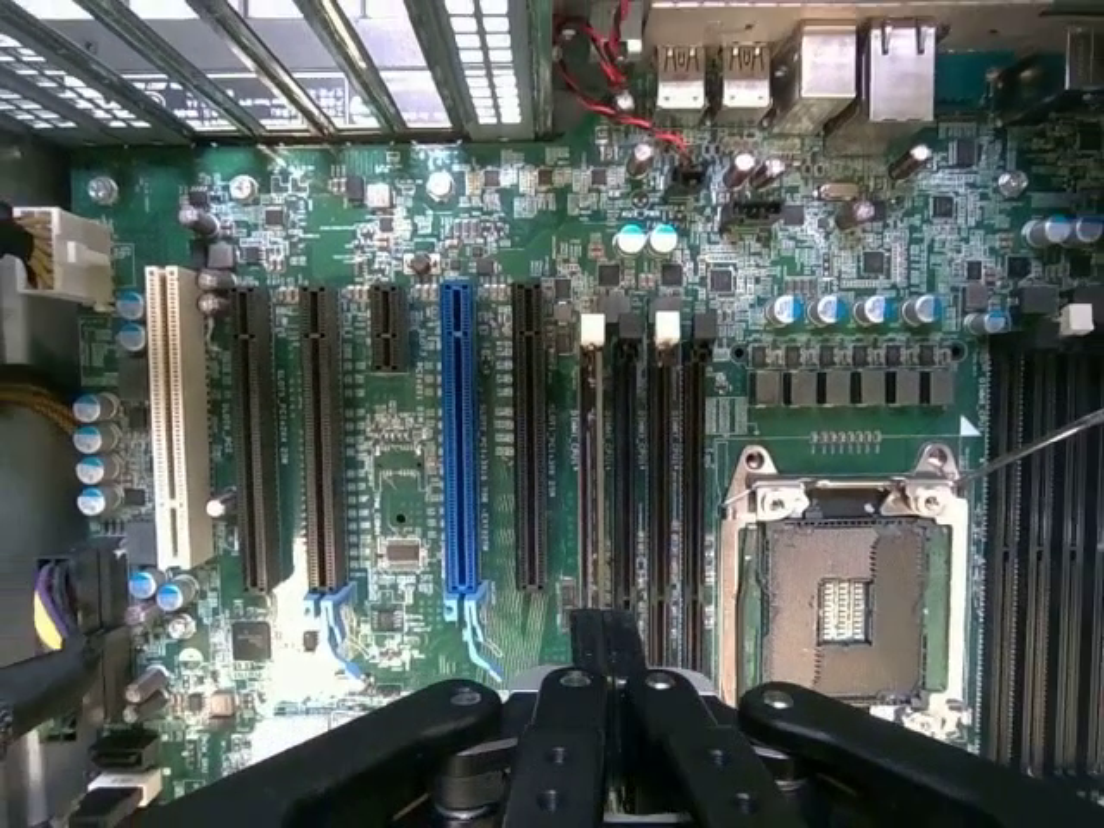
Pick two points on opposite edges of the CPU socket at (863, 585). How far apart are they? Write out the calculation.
Actual size ≈ 7.6 cm
Opposite edges: (720, 585), (965, 585)
Apparent size = 965 - 720 = 245 px
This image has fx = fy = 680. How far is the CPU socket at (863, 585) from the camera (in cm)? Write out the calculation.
Distance from the camera = focal length · actual size / apparent size = 680 · 7.6 / 245 = 21.1 cm
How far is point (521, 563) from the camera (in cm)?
20.4
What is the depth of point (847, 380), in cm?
19.9
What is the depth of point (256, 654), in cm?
20.8
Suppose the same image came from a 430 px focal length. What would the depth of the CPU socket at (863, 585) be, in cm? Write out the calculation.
Distance from the camera = focal length · actual size / apparent size = 430 · 7.6 / 245 = 13.3 cm
